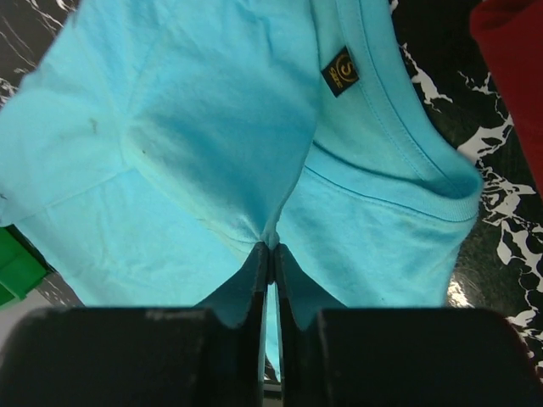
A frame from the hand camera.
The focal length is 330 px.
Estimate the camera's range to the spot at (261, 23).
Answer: 169 millimetres
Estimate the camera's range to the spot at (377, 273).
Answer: 237 millimetres
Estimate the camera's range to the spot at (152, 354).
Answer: 31 millimetres
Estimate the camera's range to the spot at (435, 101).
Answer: 158 millimetres
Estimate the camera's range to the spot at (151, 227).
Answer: 340 millimetres
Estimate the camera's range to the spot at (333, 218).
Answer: 223 millimetres
